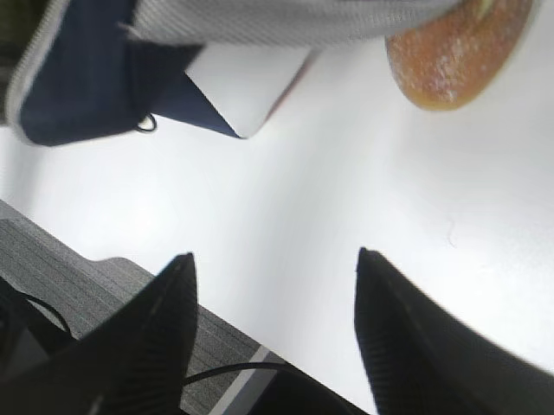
So how much further back is pixel column 86, row 275 than pixel column 400, row 170, then? In cm, please. -> about 144.1 centimetres
So how much further back is pixel column 101, row 265 than pixel column 256, row 125, then? In cm, please. -> about 135.2 centimetres
So how much further back is pixel column 380, row 137 than pixel column 458, row 382, then? In cm, please. -> about 20.1 centimetres
How long would a straight line from pixel column 115, row 334 to pixel column 400, row 170 be? In cm, please. -> about 21.0 centimetres
Please tell me the depth of pixel column 115, row 334 as seen from the camera. In cm, please. -> about 7.8 centimetres
how far is it pixel column 458, row 382 to pixel column 101, row 265
In cm, please. -> about 175.5 centimetres
